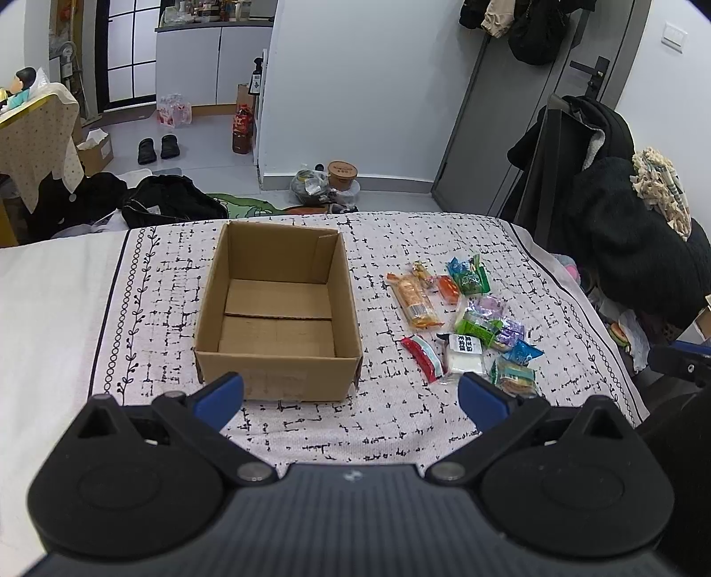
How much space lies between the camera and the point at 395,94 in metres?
1.317

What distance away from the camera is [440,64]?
1.220 metres

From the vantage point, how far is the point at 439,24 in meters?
1.051

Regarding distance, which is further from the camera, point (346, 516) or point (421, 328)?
point (421, 328)

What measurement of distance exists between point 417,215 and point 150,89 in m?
2.921

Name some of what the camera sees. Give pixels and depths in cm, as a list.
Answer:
- patterned cloth (400,425): 34.7 cm

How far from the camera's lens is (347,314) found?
36.0 centimetres

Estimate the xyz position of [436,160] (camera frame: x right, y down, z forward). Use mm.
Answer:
(460, -732, 1642)

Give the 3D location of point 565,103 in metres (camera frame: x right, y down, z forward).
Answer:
(0.527, -0.477, 0.584)

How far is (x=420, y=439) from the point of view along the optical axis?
1.116 feet

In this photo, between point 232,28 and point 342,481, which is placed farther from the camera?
point 232,28

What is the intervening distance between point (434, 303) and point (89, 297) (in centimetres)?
54.3

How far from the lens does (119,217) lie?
937 millimetres

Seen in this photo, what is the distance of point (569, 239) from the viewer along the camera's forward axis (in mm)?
596

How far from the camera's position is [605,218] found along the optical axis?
50.6 cm

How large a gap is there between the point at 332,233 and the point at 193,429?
0.383 meters

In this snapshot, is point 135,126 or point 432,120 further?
point 135,126

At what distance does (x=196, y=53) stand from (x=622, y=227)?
2612 mm
